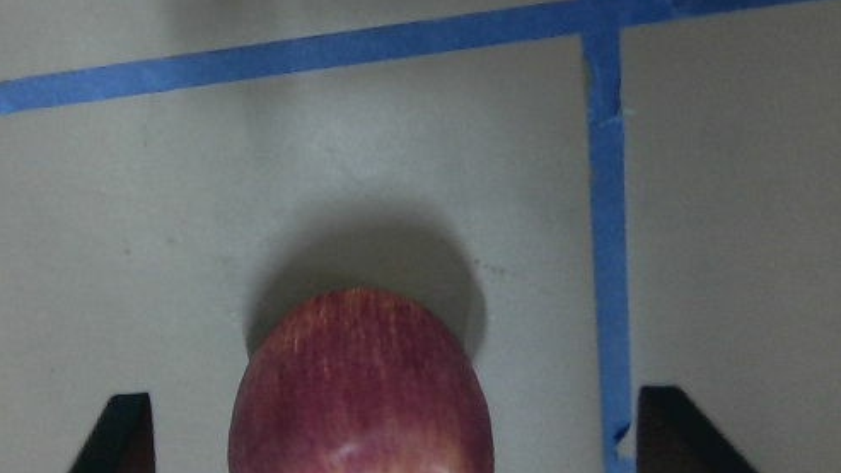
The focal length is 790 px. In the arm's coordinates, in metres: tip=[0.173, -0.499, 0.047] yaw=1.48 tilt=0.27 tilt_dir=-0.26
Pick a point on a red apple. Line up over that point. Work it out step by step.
Red apple: pixel (360, 431)
Spot straight below the gripper: (385, 258)
Offset right in the picture ≈ -0.006 m
Offset up in the picture ≈ -0.013 m
Picture right, in the arm's axes = (cos(yaw), sin(yaw)) = (cos(1.48), sin(1.48)) = (0.091, 0.996)
Picture up, in the arm's axes = (-sin(yaw), cos(yaw)) = (-0.996, 0.091)
Move = offset right × picture right + offset up × picture up = -0.006 × (0.091, 0.996) + (-0.013) × (-0.996, 0.091) = (0.012, -0.007) m
Goal = tip + move = (0.173, -0.499) + (0.012, -0.007) = (0.185, -0.506) m
Distance to move = √(0.012² + (-0.007)²) = 0.014 m
Lined up before moving (within 0.02 m)? 0.014 < 0.02, so yes
